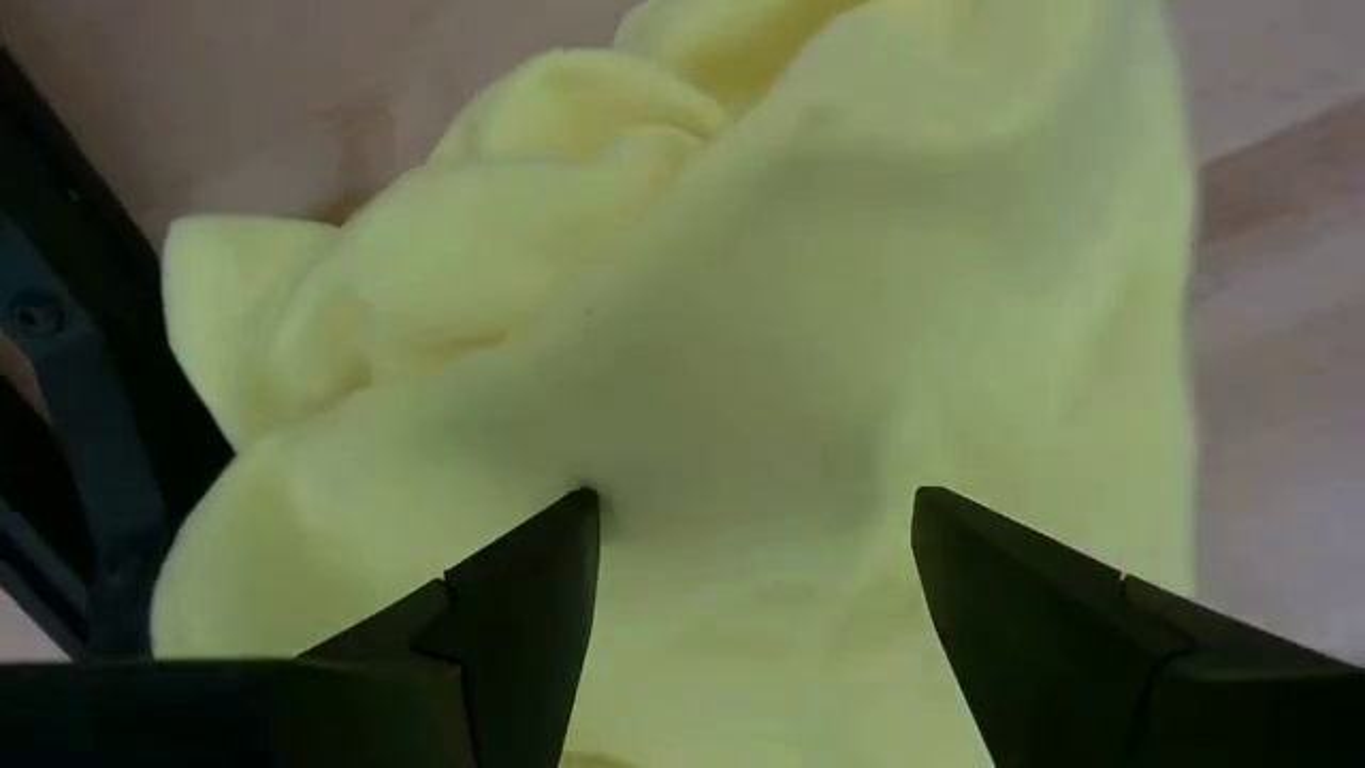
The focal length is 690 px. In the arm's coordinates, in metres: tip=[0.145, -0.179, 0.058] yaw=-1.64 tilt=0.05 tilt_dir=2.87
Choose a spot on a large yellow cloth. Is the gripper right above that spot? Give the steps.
Large yellow cloth: at (811, 321)
Spot straight below the gripper: (741, 428)
Offset right in the image: about 0.014 m
Offset up in the image: about 0.021 m
Image right, in the arm's axes = (cos(yaw), sin(yaw)) = (cos(-1.64), sin(-1.64)) = (-0.069, -0.998)
Image up, in the arm's axes = (-sin(yaw), cos(yaw)) = (0.998, -0.069)
Move = offset right * image right + offset up * image up = 0.014 * (-0.069, -0.998) + 0.021 * (0.998, -0.069) = (0.020, -0.015) m
New position = tip + move = (0.145, -0.179) + (0.020, -0.015) = (0.165, -0.194) m
Distance to move = sqrt(0.020^2 + (-0.015)^2) = 0.025 m
Lined up (within 0.02 m)? 0.025 >= 0.02, so no
